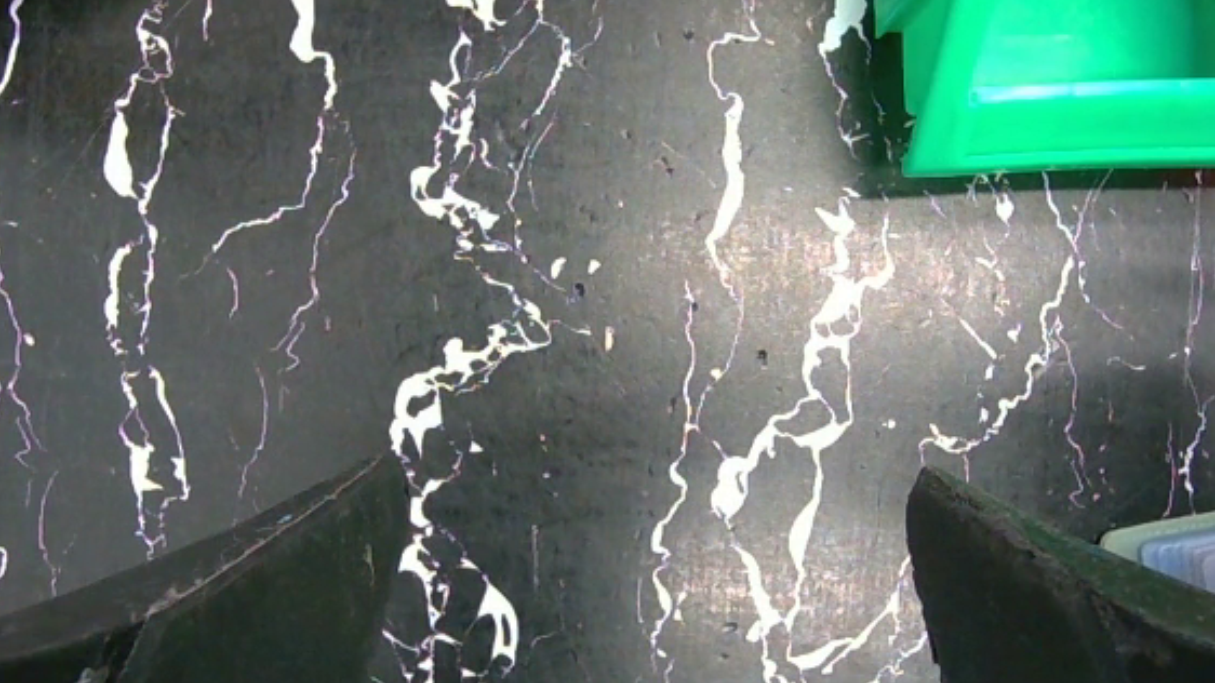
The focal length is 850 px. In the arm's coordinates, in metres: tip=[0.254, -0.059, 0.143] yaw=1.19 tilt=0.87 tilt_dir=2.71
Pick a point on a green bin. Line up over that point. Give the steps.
Green bin: pixel (1099, 9)
Going straight down, the gripper lands at: (638, 434)
Offset right in the picture ≈ 0.155 m
Offset up in the picture ≈ 0.144 m
Picture right, in the arm's axes = (cos(yaw), sin(yaw)) = (cos(1.19), sin(1.19)) = (0.372, 0.928)
Picture up, in the arm's axes = (-sin(yaw), cos(yaw)) = (-0.928, 0.372)
Move = offset right · picture right + offset up · picture up = 0.155 · (0.372, 0.928) + 0.144 · (-0.928, 0.372) = (-0.076, 0.197) m
Target = tip + move = (0.254, -0.059) + (-0.076, 0.197) = (0.178, 0.138) m
Distance to move = √((-0.076)² + 0.197²) = 0.211 m
Already lined up (within 0.02 m)? 0.211 ≥ 0.02, so no
